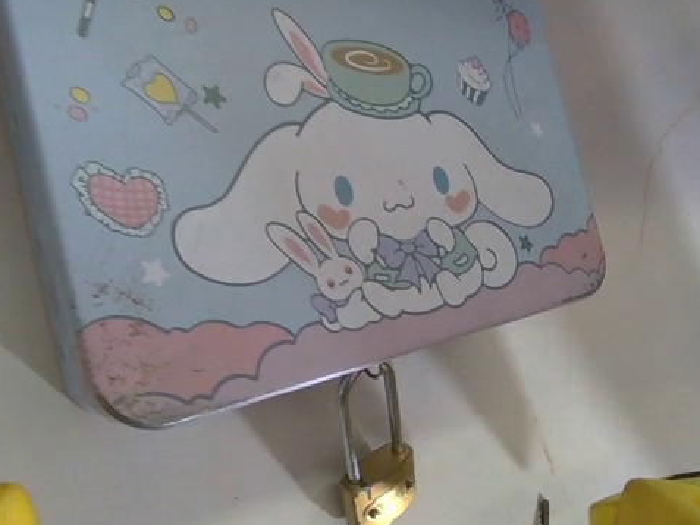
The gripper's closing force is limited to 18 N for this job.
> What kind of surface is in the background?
The background is a plain, pale off-white surface with a few faint marks.
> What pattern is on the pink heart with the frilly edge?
A checked pattern
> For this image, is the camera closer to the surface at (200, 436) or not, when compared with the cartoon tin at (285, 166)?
no
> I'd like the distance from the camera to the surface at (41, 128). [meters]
around 0.117 m
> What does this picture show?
A light blue tin printed with a white long-eared cartoon character, with a brass-coloured padlock hanging at its lower edge, against a pale surface.
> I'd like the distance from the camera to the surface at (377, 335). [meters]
around 0.150 m
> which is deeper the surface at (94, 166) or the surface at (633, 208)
the surface at (633, 208)
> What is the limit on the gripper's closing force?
18 N
